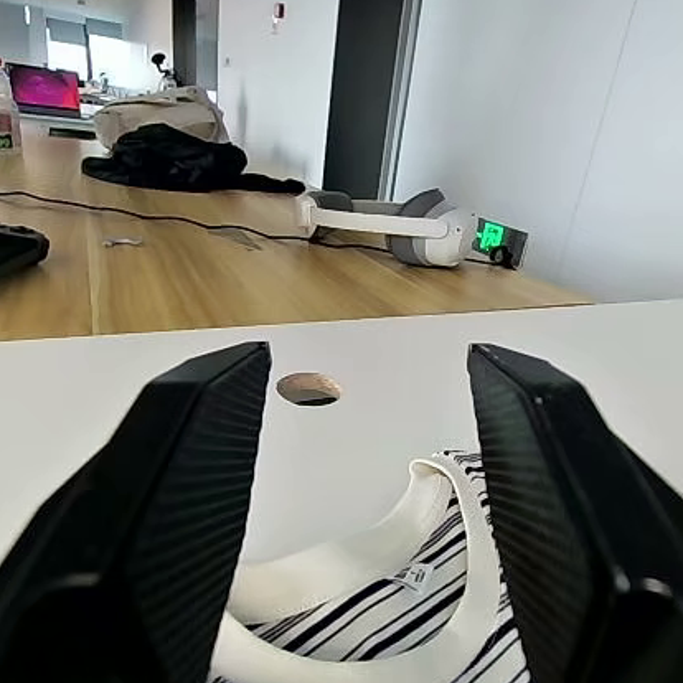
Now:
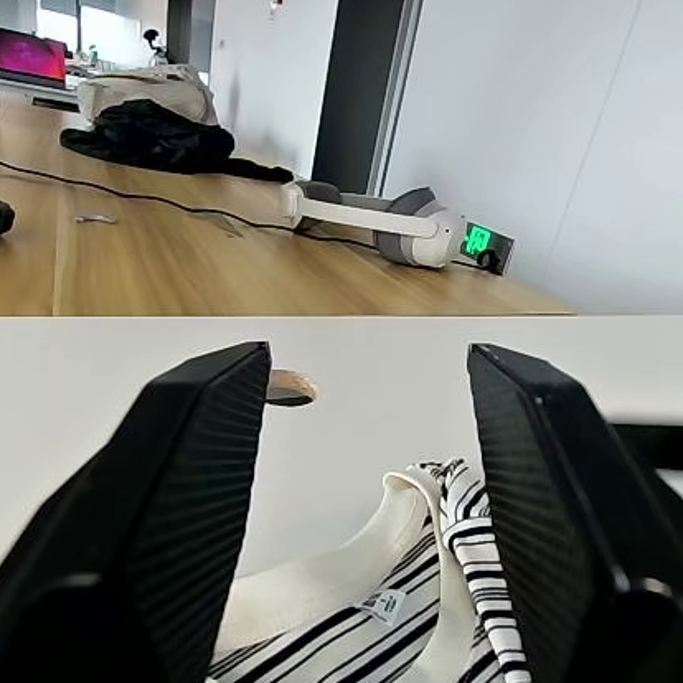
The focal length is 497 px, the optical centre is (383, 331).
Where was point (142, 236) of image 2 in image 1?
[167, 256]
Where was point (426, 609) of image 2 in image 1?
[454, 581]
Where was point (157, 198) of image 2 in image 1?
[178, 218]
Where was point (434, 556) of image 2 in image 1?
[461, 534]
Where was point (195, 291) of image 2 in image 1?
[220, 303]
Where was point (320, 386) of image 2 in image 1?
[343, 386]
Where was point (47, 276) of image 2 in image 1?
[84, 299]
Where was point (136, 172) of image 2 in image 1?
[155, 194]
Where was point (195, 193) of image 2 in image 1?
[213, 211]
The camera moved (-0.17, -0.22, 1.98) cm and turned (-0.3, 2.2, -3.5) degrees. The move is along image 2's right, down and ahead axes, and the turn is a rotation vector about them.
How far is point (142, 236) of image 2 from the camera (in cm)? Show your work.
In image 1: (167, 256)
Lens distortion: small
With the camera's turn undone = (167, 256) rotated by (0.3, -2.2, 3.5) degrees = (149, 238)
Shift in x = 149 − 142 = 7 px, too small to triangulate
Estimated depth ≈ 60.4 cm
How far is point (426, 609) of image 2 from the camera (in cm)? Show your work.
In image 1: (454, 581)
Lens distortion: small
With the camera's turn undone = (454, 581) rotated by (0.3, -2.2, 3.5) degrees = (419, 580)
Shift in y = 580 − 609 = -29 px
Pixels from centre = 580 − 331 = 249 px
Depth = (focal length × move down − pixels from centre × move ahead) ÷ shift = (497 × (-0.22) − 249 × 1.98) ÷ (-29) = (-109.34 − 493.02) ÷ (-29) = -602.36 ÷ (-29) = 20.8 cm
